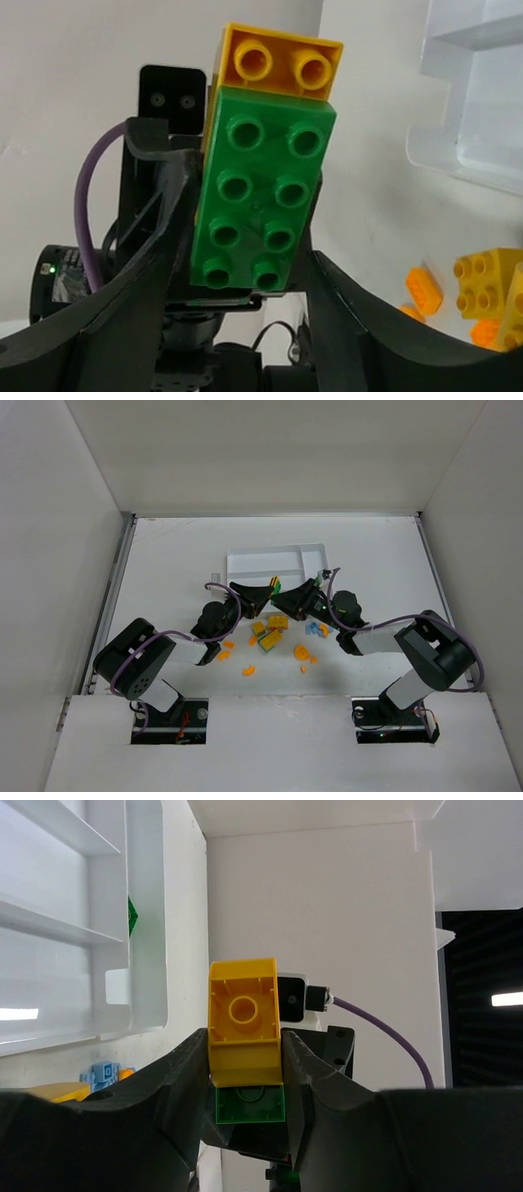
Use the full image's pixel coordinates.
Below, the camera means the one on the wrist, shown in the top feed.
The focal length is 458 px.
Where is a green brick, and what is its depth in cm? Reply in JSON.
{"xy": [261, 185], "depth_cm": 12.1}
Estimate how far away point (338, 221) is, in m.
0.51
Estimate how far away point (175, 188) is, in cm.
14.5
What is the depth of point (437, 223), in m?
0.32
